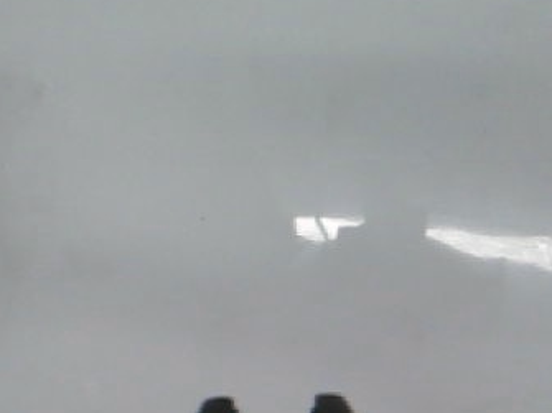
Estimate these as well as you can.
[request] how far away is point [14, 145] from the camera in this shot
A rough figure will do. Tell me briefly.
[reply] I'd estimate 12 inches.
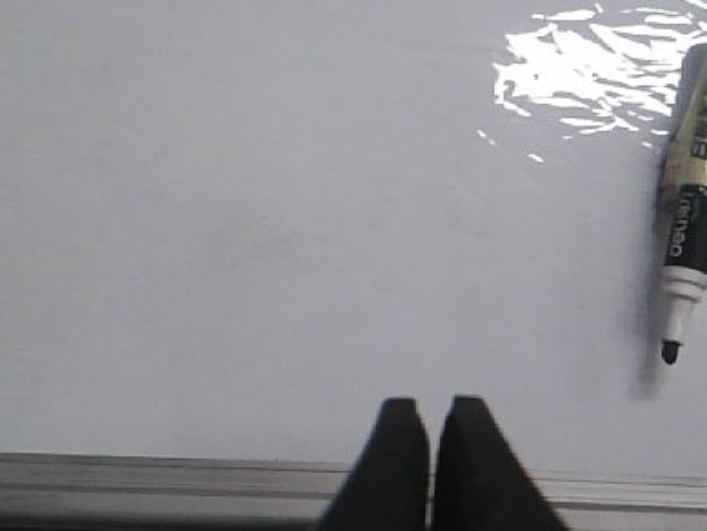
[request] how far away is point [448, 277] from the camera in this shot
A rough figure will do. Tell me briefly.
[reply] I'd estimate 12 inches.
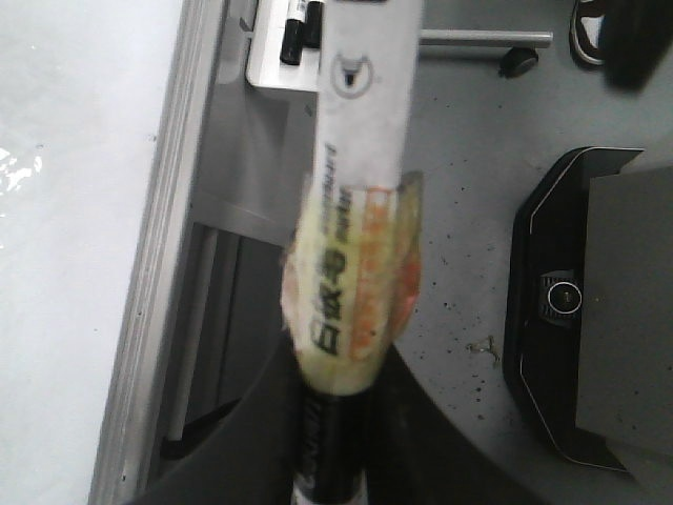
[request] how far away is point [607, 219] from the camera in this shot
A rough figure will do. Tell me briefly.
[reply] I'd estimate 29 inches.
